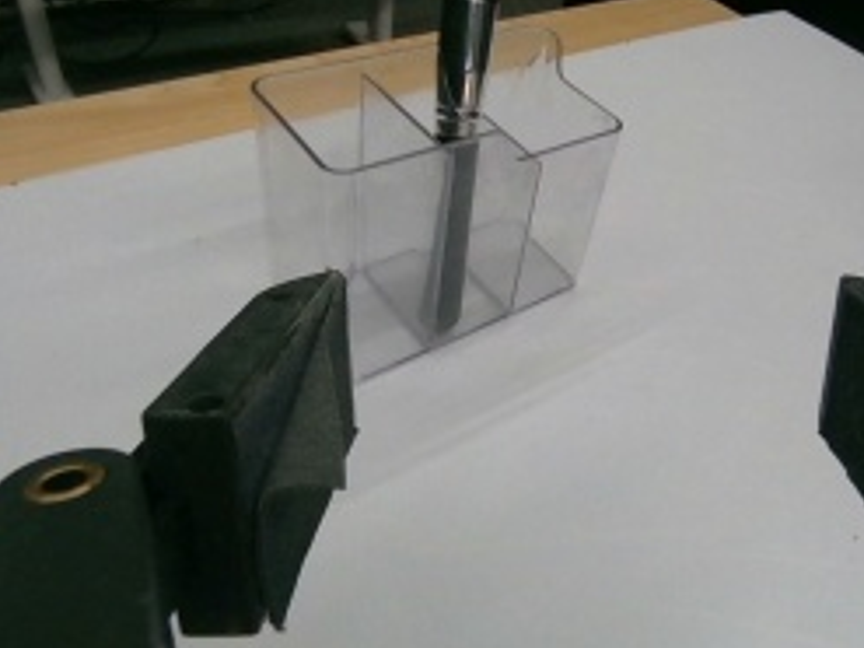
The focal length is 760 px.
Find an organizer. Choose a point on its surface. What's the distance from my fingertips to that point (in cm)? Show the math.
Where the fingertips would meet: at (579, 342), depth ≈ 11.4 cm
Organizer: at (348, 211), depth ≈ 23.4 cm
Forward = object depth − fingertip depth = 23.4 − 11.4 = 12.0 cm
Right of the fingertips ≈ -6.1 cm
Down from the fingertips ≈ -3.2 cm
Straight-line distance = √(forward² + right² + down²) = √(12.0² + (-6.1)² + (-3.2)²) = 13.8 cm
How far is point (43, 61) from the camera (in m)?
1.46
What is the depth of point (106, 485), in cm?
6.5
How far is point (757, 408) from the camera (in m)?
0.32
